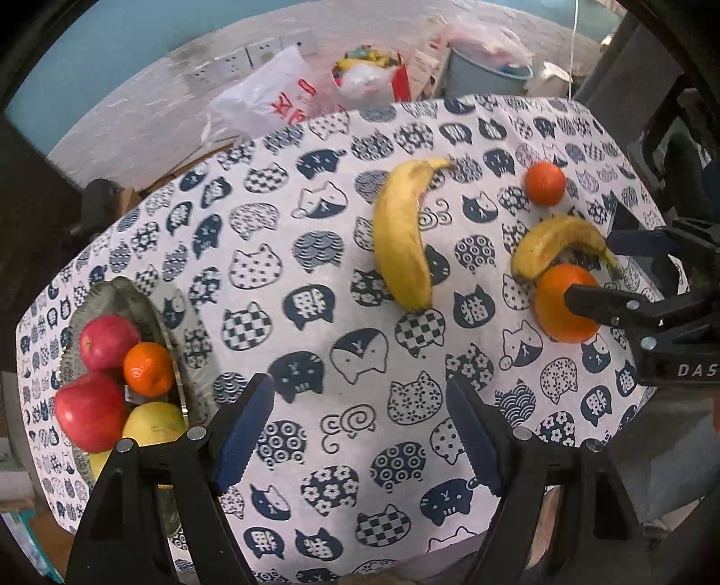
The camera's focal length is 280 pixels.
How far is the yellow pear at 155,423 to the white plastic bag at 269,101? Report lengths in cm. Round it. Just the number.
63
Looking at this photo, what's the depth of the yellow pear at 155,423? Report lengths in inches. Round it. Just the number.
5
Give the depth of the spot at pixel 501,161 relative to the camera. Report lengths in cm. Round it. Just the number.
25
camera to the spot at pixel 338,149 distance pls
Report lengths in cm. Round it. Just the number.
24
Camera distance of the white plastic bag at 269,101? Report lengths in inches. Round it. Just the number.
18
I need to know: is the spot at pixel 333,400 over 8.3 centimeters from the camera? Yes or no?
yes
